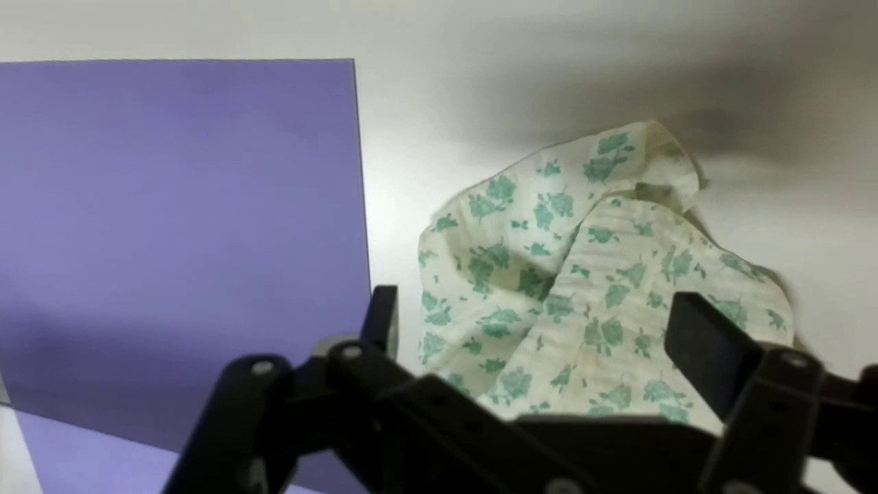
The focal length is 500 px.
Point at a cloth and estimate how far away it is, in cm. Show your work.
Pixel: (562, 251)
Opposite edges: (419, 260), (773, 282)
Size in the image = √((773 - 419)² + (282 - 260)²) = 355 px
Real size ≈ 18.0 cm
Depth = focal length · real size / size in the image = 500 · 18.0 / 355 = 25.4 cm
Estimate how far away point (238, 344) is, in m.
0.311
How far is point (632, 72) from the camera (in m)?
0.240
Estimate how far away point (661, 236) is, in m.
0.238
